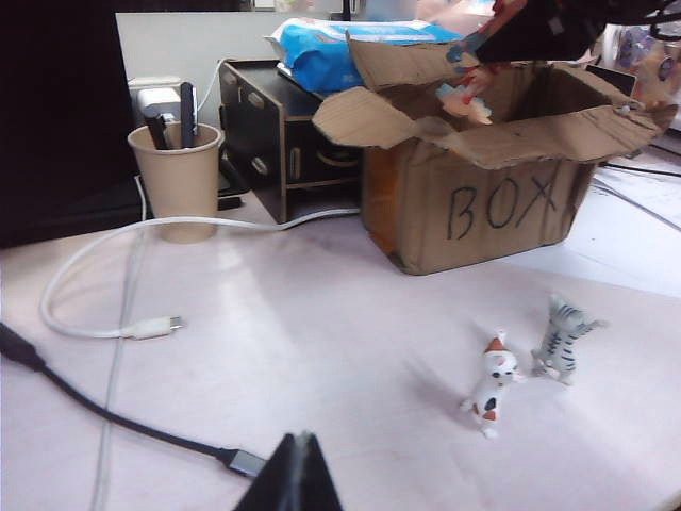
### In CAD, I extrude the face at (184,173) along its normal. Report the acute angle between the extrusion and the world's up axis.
83 degrees

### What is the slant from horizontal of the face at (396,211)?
84 degrees

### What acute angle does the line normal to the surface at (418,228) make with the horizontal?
1 degree

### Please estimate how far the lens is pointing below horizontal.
32 degrees

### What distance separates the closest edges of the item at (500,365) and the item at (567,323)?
5 centimetres

